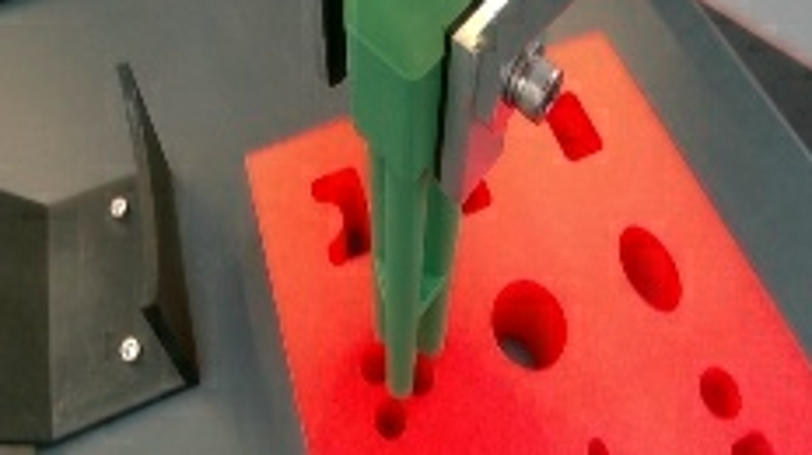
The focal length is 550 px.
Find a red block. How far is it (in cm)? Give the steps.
Position in the image: (614, 355)
Edges: (309, 453), (766, 295)
Size in pixels = sqrt((766 - 309)^2 + (453 - 295)^2) = 484 px
True size ≈ 22.7 cm
Distance from the camera = focal length * true size / size in pixels = 550 * 22.7 / 484 = 25.8 cm
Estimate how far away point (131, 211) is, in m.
0.34
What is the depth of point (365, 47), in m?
0.12
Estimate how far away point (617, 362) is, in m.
0.25
